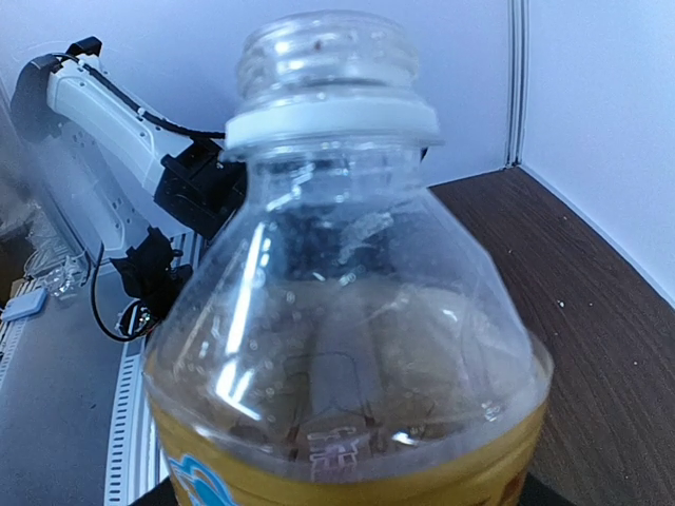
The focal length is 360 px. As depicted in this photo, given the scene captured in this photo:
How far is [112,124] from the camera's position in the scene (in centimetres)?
28.6

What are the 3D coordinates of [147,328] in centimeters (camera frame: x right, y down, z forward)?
(-31.7, 12.6, 51.3)

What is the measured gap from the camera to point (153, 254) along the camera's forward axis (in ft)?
1.521

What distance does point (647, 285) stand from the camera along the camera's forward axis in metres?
0.419

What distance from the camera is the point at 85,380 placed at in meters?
0.447

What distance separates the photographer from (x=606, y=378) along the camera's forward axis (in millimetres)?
336

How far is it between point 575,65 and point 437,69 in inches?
10.47

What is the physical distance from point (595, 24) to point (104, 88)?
697mm

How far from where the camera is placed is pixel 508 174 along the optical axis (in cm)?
69.9

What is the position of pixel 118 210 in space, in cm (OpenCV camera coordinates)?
(-29.6, -5.4, 40.9)

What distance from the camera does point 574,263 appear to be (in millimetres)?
485

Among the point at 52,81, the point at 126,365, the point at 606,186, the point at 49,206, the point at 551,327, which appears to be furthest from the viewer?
the point at 49,206

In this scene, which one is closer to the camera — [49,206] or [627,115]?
[627,115]

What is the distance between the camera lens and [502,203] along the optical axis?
627 millimetres

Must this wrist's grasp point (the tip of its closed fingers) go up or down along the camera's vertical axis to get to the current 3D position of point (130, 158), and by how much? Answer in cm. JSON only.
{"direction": "up", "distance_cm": 14.5}

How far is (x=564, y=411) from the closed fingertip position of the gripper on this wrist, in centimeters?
36.5

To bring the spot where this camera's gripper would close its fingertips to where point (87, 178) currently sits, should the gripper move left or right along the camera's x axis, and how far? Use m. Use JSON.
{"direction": "left", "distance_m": 0.323}

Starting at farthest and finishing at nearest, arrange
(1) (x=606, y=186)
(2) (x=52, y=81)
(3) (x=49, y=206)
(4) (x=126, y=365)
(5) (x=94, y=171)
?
(3) (x=49, y=206) → (1) (x=606, y=186) → (4) (x=126, y=365) → (5) (x=94, y=171) → (2) (x=52, y=81)

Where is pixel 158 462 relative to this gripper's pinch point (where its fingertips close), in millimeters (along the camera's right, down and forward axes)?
(-227, 205, 254)

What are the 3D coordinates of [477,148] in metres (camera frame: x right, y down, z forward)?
(0.301, -0.229, 0.740)

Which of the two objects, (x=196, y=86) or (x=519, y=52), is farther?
(x=519, y=52)

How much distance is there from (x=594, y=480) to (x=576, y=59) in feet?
2.089

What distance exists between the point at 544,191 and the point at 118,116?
0.719m

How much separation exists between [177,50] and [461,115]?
0.557 meters

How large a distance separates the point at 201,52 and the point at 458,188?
538 mm

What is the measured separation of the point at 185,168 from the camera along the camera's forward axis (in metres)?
0.304

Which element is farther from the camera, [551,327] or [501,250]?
[501,250]
